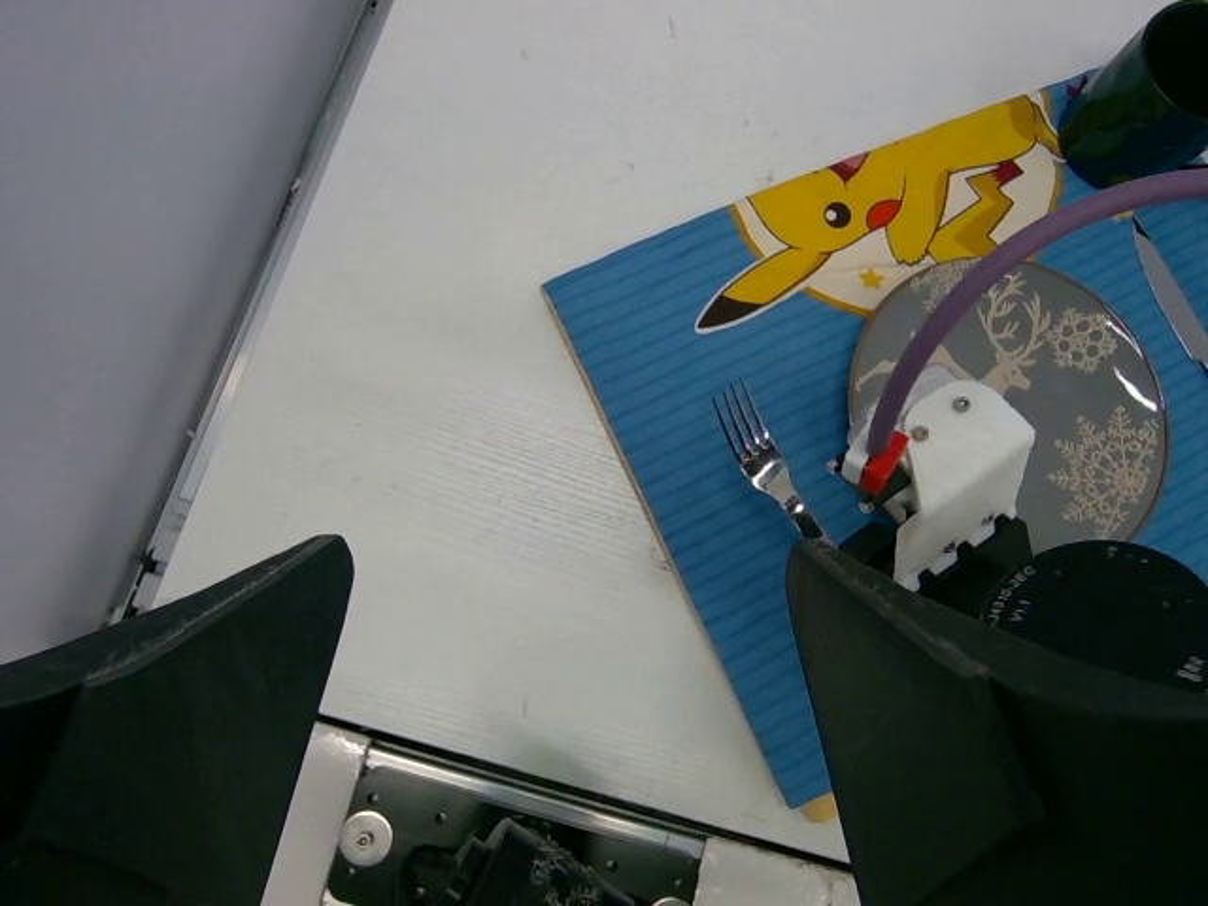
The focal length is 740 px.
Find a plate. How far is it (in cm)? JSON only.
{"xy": [1059, 359], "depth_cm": 48.3}
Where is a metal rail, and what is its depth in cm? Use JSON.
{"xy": [240, 355], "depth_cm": 48.0}
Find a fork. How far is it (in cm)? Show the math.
Position in the image: (755, 442)
Endpoints: (724, 391), (796, 528)
Apparent size = √((796 − 724)² + (528 − 391)²) = 155 px
Actual size ≈ 9.7 cm
Distance = focal length × actual size ÷ apparent size = 740 × 9.7 ÷ 155 = 46.3 cm
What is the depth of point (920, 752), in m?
0.089
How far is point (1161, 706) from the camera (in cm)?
6.1
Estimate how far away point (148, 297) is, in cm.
41.9
